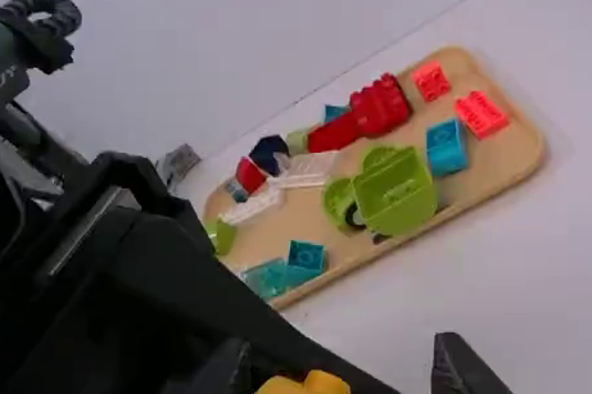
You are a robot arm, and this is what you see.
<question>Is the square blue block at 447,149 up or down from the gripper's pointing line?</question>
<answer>down</answer>
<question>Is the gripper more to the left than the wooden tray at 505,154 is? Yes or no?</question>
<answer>yes</answer>
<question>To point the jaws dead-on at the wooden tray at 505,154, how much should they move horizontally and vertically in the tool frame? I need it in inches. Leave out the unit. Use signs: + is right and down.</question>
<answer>(5.4, 3.8)</answer>
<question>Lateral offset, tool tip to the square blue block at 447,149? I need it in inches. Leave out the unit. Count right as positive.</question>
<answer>3.6</answer>
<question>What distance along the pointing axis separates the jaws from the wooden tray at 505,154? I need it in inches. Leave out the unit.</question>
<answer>13.0</answer>
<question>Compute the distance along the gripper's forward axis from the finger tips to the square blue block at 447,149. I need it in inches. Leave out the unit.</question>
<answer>13.7</answer>
